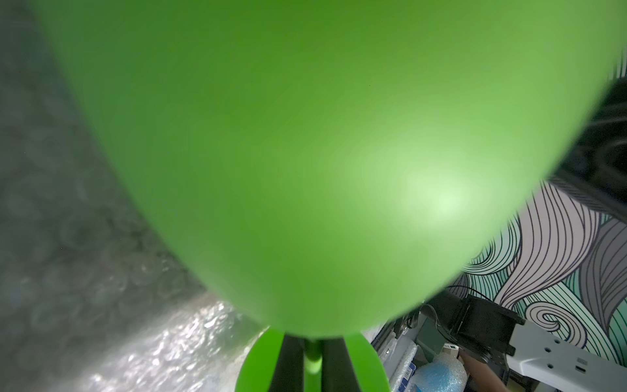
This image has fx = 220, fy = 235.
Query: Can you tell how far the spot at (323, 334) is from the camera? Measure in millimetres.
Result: approximately 81 mm
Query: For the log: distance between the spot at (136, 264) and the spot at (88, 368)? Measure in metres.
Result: approximately 0.034 m
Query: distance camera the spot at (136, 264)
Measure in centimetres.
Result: approximately 7.1 cm
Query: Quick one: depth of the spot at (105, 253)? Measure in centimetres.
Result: approximately 6.4 cm
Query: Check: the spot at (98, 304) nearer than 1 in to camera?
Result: no
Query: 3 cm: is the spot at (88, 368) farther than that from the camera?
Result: yes
